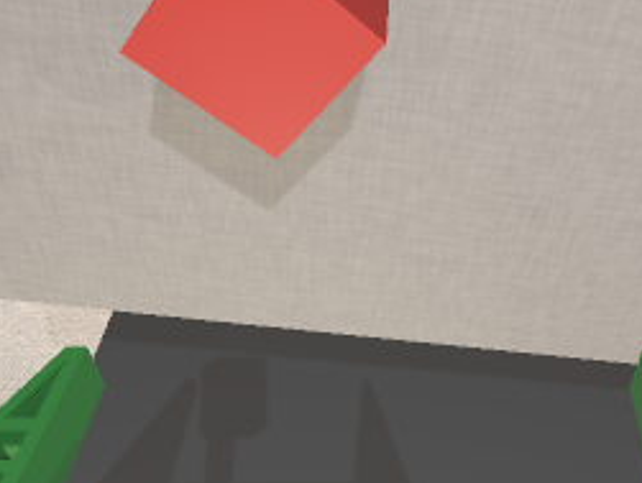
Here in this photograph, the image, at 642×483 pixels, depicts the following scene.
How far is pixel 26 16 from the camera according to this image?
226 mm

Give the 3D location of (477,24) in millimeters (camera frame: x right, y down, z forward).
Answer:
(47, -66, 209)

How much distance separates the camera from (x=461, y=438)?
66.8cm

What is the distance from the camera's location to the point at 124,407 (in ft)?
2.230

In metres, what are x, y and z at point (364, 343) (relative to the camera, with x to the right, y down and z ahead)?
(0.048, 0.111, 0.752)

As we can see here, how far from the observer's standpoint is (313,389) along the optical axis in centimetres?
70.4

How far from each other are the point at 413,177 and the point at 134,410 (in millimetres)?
508

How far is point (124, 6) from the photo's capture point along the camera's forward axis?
0.722 feet

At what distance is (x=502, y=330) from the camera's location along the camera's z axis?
0.977 feet

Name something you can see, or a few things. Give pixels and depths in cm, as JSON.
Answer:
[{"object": "cube", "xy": [264, 11], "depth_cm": 16.7}]

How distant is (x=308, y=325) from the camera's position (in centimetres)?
30.7

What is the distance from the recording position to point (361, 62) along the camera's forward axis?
173 millimetres
